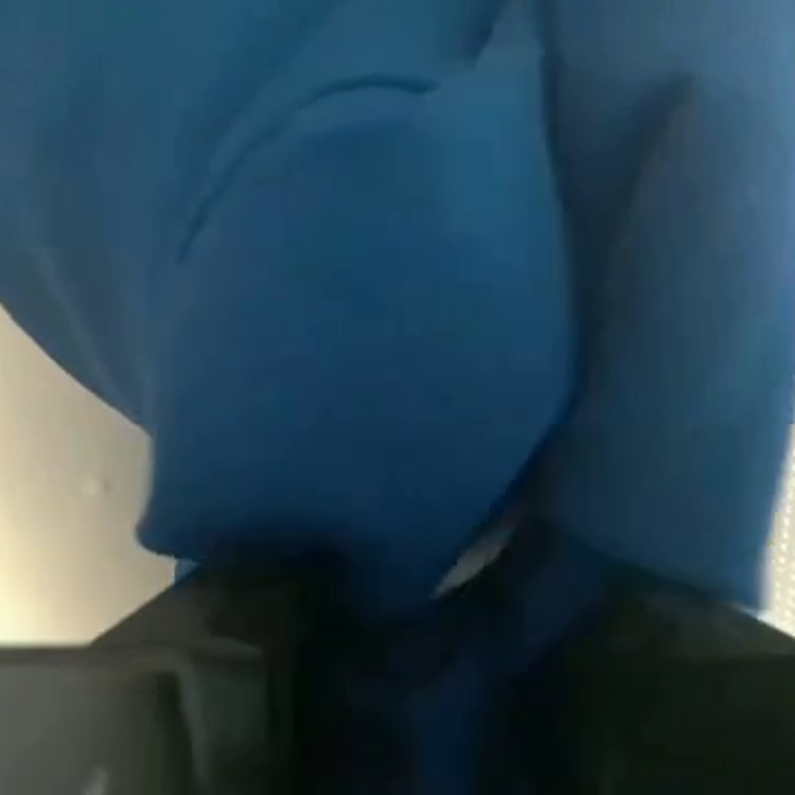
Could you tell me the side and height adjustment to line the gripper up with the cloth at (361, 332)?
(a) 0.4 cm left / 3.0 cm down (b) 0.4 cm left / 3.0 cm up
b
